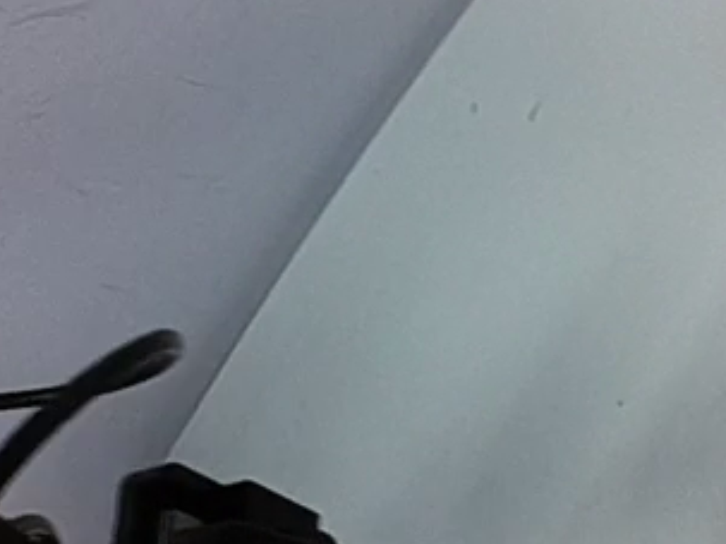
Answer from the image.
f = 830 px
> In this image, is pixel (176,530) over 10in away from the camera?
no
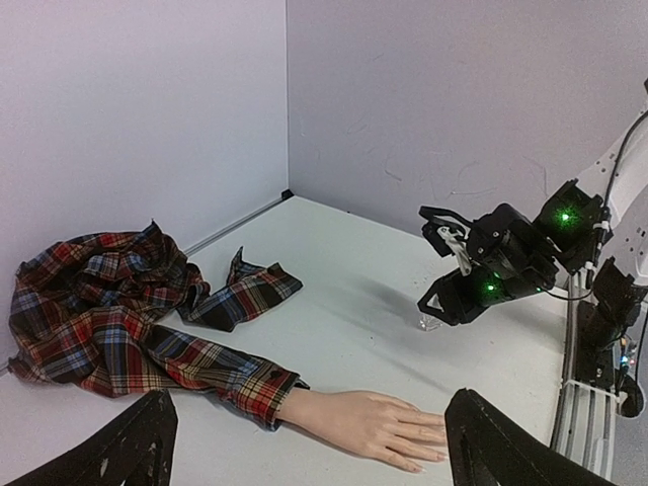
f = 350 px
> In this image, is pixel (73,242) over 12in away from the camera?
yes
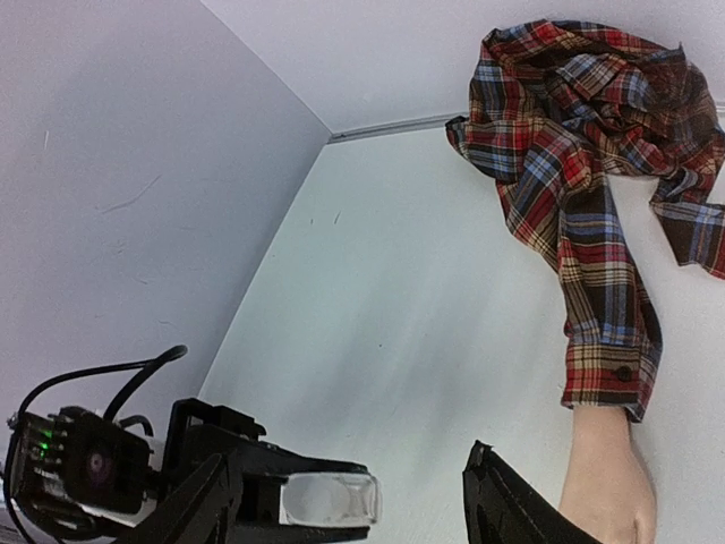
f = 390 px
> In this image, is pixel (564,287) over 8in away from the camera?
yes
